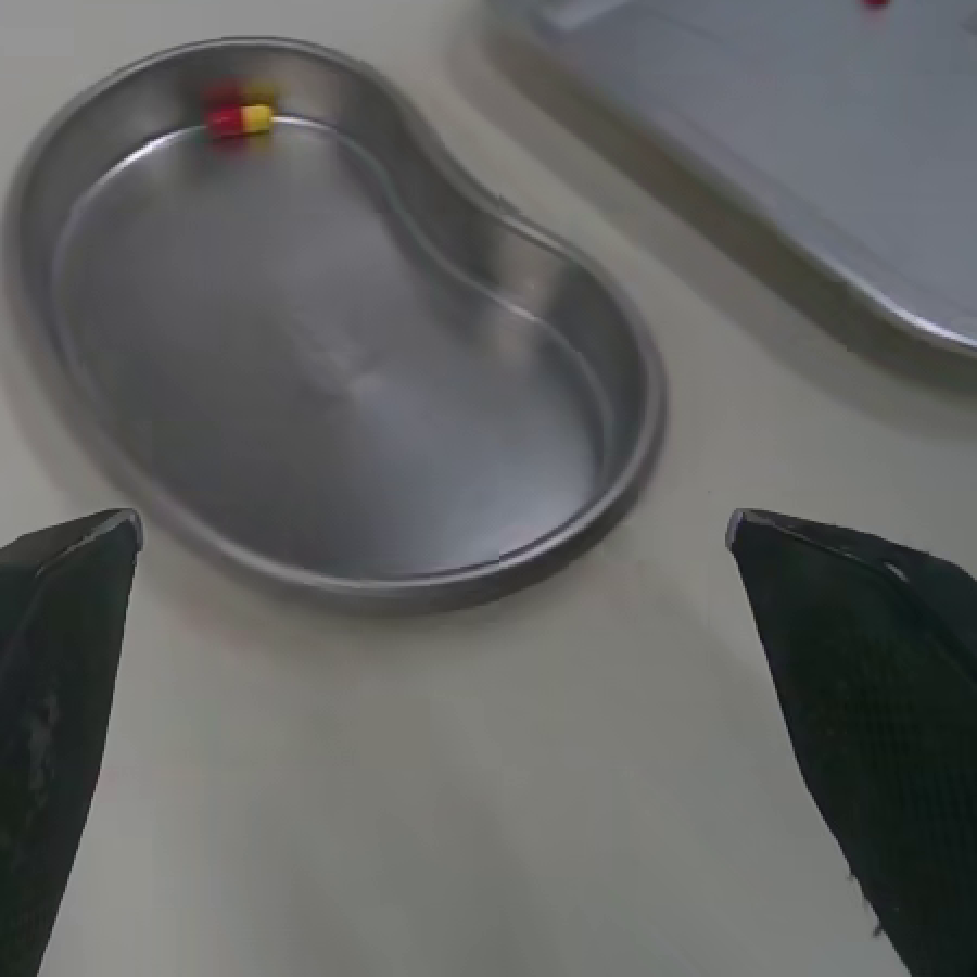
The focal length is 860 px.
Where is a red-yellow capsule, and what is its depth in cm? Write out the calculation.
Location: (237, 120)
Edge pixels: (207, 125), (271, 117)
Size in pixels = √((271 - 207)² + (125 - 117)²) = 64 px
Physical size ≈ 1.9 cm
Distance = focal length × physical size / size in pixels = 860 × 1.9 / 64 = 25.5 cm
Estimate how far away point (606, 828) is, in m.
0.151
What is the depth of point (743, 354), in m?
0.210
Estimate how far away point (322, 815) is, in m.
0.153
